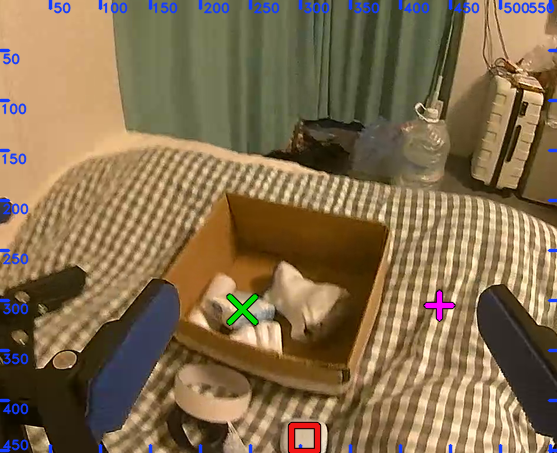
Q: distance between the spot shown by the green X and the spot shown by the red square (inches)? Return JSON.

{"value_in": 6.6}

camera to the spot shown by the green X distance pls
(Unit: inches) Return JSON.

{"value_in": 16.6}

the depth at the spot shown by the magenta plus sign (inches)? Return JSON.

{"value_in": 16.2}

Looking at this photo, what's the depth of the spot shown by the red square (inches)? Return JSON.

{"value_in": 13.7}

